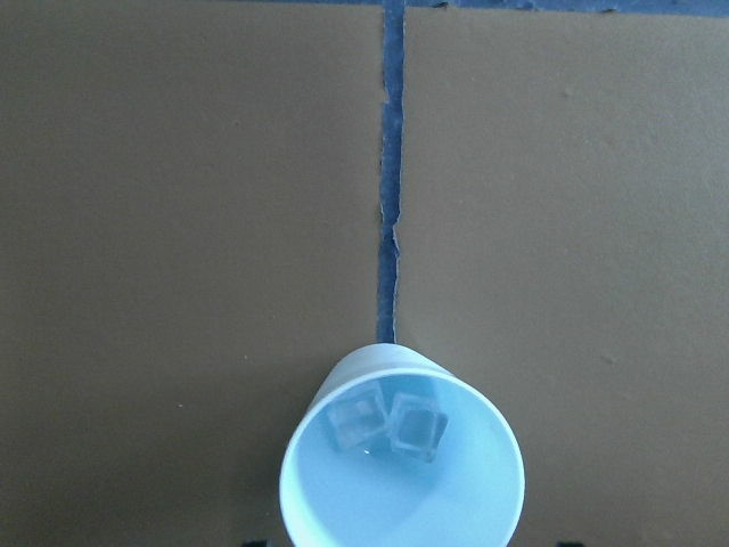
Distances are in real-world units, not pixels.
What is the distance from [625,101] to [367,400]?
0.589ft

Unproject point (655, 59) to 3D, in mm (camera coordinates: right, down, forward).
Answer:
(131, -96, 238)

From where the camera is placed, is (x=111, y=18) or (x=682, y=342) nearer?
(x=111, y=18)

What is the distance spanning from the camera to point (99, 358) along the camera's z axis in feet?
0.785

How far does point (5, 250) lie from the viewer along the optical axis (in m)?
0.233

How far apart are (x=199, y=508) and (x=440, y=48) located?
23.8cm

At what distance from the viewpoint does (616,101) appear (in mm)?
239

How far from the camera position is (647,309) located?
24.8 centimetres

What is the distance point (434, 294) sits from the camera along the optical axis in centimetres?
24.3

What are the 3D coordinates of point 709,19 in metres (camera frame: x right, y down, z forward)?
(0.156, -0.114, 0.237)

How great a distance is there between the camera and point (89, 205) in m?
0.233

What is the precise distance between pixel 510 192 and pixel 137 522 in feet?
0.761

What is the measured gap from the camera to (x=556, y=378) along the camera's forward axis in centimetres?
24.9

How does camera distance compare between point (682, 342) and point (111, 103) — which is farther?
point (682, 342)

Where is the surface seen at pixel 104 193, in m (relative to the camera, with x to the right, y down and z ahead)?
(-0.116, -0.035, 0.233)

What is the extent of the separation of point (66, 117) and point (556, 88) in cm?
21.7

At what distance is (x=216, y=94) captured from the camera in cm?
23.1

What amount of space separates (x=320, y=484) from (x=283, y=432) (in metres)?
0.046

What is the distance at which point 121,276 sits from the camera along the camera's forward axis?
23.6 centimetres

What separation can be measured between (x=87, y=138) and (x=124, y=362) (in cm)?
10.1
